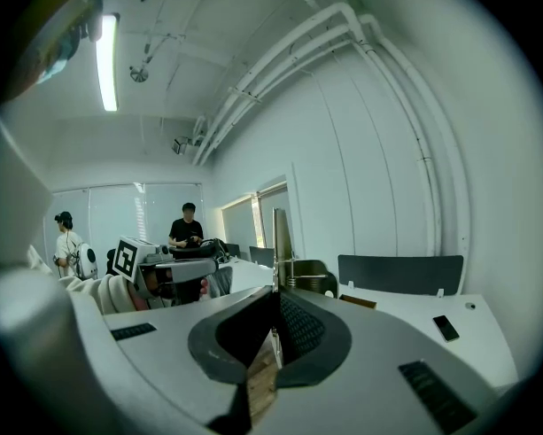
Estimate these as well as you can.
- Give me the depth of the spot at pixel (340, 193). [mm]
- About 967 mm
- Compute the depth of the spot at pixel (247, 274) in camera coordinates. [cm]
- About 139.0 cm
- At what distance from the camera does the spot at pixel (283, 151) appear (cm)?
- About 135.8 cm
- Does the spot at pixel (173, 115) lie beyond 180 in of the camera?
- Nope
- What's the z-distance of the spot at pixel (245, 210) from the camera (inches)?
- About 85.9 in
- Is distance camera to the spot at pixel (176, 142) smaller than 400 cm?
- Yep
